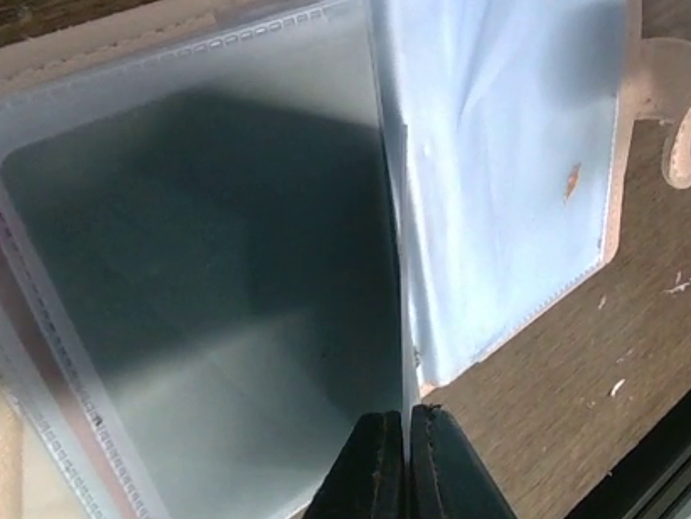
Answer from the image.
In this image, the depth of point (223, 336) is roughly 11.0 cm.
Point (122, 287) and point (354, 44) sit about 5.0 cm from each other.
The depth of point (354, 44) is 10.2 cm.
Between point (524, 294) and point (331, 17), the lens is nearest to point (331, 17).
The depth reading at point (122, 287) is 9.6 cm.
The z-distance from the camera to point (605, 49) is 14.1 cm.
